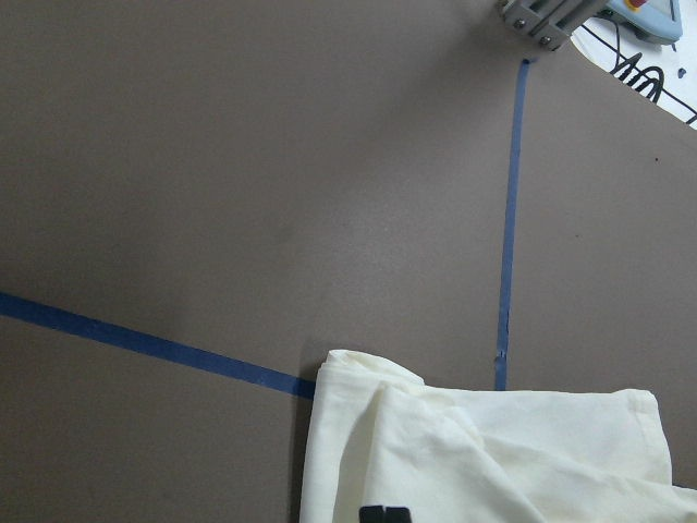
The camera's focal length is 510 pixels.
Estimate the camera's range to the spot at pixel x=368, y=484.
It's about 28.3 centimetres away.

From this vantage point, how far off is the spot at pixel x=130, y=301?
I'd estimate 26.2 centimetres.

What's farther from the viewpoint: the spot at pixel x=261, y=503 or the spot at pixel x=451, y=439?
The spot at pixel x=451, y=439, by depth.

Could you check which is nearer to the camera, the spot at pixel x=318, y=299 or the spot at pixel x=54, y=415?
Looks like the spot at pixel x=54, y=415.

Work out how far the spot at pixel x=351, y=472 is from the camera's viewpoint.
About 28.4 centimetres.

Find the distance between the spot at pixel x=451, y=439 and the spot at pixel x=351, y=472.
Around 6.6 centimetres, point to point.

